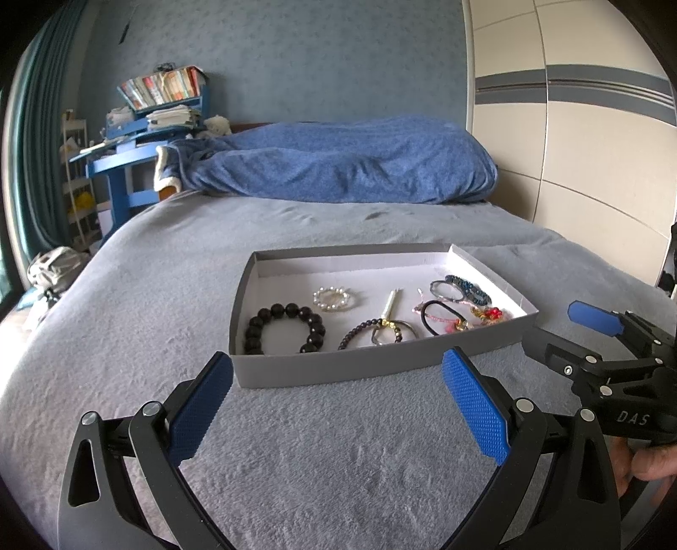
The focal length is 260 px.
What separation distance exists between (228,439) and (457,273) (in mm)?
347

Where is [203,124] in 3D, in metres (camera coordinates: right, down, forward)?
(-0.818, -0.942, 1.218)

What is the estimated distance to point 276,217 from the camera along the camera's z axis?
1.970 feet

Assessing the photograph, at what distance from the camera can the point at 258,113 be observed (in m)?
1.384

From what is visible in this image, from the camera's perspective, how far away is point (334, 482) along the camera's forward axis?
0.383 feet

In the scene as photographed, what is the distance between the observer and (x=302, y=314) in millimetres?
250

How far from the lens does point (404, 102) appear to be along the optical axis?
4.912 feet

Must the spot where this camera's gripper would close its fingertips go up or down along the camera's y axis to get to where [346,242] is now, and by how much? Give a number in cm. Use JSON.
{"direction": "up", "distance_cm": 10.3}

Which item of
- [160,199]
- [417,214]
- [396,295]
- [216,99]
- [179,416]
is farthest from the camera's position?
[216,99]

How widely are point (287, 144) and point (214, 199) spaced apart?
424 millimetres

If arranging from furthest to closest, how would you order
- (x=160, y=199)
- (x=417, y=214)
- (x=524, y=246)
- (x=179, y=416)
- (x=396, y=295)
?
(x=160, y=199) → (x=417, y=214) → (x=524, y=246) → (x=396, y=295) → (x=179, y=416)

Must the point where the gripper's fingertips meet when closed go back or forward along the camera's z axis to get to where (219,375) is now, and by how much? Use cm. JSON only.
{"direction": "back", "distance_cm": 3.8}

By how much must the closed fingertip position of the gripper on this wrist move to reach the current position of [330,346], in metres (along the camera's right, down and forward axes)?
(-0.007, 0.023, 0.093)

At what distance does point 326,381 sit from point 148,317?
0.707 feet

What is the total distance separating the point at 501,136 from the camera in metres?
1.332

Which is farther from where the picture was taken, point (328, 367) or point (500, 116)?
point (500, 116)

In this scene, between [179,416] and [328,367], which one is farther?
[328,367]

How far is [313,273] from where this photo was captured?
1.125ft

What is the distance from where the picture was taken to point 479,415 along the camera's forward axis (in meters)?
0.071

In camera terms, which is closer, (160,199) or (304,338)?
(304,338)

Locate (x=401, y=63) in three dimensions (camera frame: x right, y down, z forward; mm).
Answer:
(446, -1540, 1340)

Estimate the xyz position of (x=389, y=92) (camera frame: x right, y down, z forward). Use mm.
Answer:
(351, -1307, 1445)

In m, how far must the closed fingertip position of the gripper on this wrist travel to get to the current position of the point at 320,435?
0.068

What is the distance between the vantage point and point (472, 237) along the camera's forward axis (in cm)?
54.8

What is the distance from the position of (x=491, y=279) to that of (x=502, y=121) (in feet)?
5.712

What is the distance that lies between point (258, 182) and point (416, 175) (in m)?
0.590

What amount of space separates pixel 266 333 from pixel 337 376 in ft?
0.284
